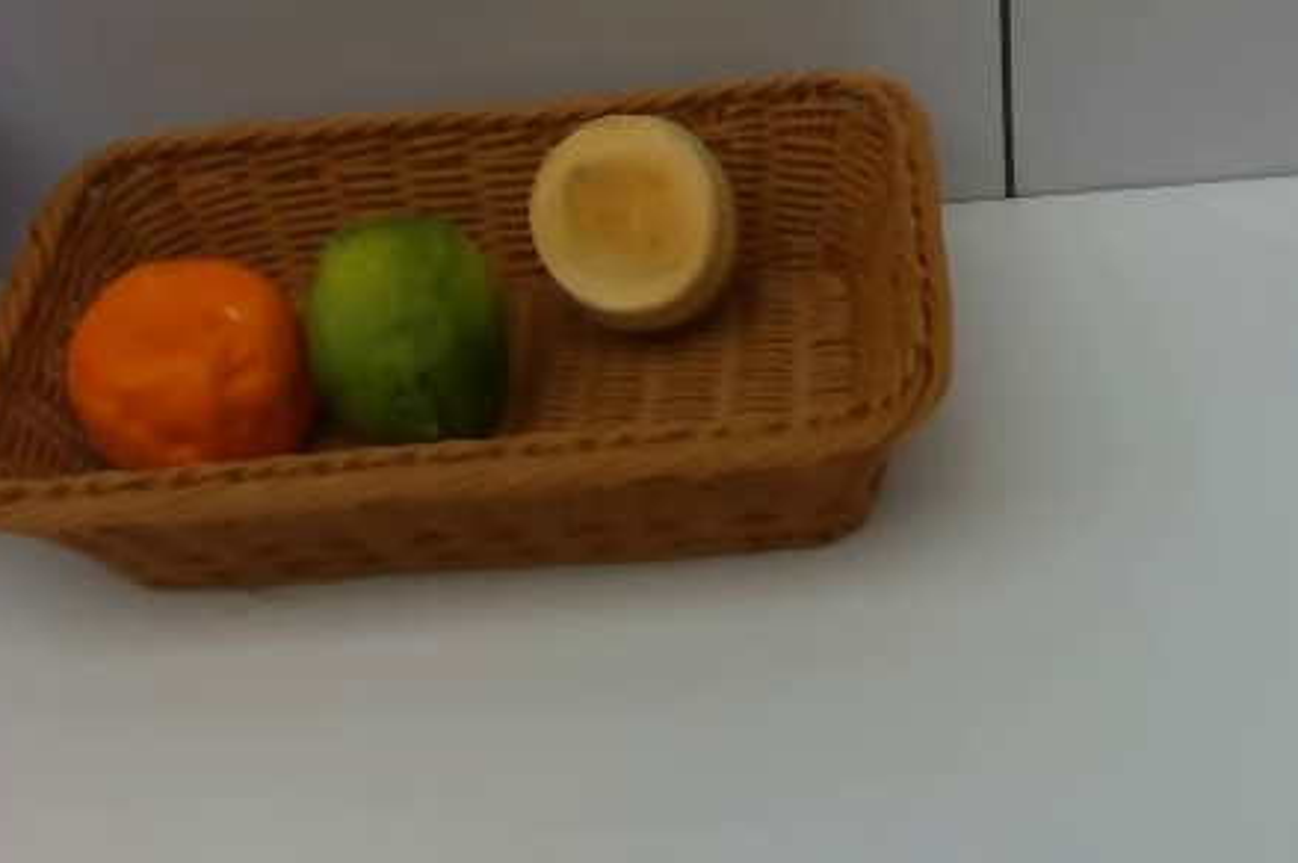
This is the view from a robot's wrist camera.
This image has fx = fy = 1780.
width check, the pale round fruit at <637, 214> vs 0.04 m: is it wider yes
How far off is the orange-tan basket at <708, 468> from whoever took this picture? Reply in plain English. It's roughly 0.484 m from the lens.
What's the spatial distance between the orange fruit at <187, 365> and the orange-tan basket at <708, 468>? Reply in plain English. Best guess: 0.161 m.
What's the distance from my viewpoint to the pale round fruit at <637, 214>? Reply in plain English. Roughly 0.570 m from the viewpoint.
